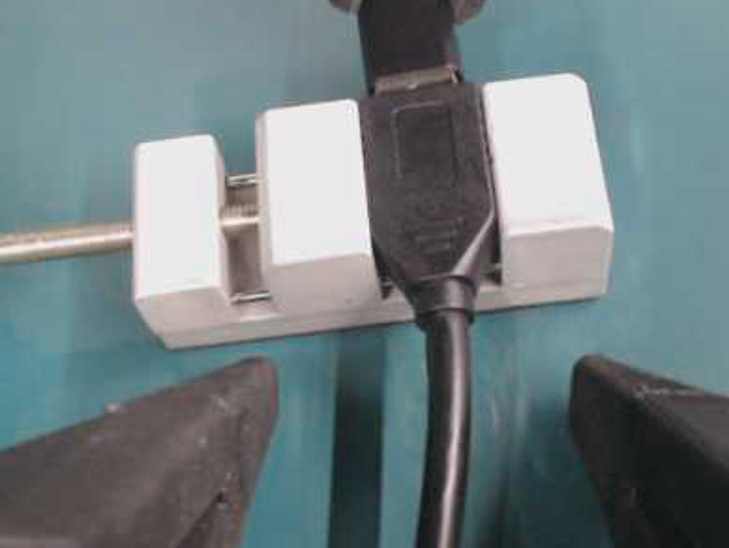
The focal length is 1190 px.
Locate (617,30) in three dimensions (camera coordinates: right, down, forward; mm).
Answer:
(40, -39, 192)

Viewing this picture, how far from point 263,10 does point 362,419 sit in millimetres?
79

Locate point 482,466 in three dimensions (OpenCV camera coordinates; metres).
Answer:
(0.016, 0.026, 0.161)

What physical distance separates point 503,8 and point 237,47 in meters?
0.045

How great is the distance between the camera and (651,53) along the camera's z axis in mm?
189

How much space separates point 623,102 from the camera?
0.185 metres

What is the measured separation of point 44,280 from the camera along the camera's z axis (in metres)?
0.184

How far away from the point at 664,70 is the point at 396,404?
69 mm

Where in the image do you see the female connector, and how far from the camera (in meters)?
(405, 199), 0.149 meters

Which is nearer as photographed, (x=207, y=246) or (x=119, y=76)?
(x=207, y=246)

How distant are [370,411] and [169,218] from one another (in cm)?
3.8

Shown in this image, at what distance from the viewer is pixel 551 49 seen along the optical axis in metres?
0.191

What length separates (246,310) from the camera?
0.536 feet

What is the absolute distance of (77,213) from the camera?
189mm

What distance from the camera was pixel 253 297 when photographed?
0.162 metres

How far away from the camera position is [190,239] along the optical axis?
6.26 inches

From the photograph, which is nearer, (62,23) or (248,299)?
(248,299)

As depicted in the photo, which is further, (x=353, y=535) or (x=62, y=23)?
(x=62, y=23)
